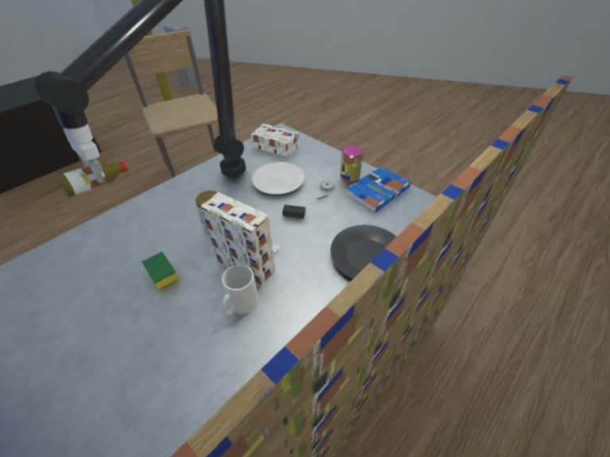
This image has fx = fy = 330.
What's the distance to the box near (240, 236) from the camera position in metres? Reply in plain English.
In camera coordinates, the box near (240, 236) has a depth of 0.77 m.
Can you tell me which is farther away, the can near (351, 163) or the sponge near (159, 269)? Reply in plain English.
Measured from the camera, the farther of the can near (351, 163) and the sponge near (159, 269) is the can.
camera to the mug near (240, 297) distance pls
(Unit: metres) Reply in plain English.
The photo places the mug near (240, 297) at a depth of 0.77 m.
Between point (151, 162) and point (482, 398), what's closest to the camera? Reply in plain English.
Checking point (151, 162) against point (482, 398), the one with less depth is point (482, 398).
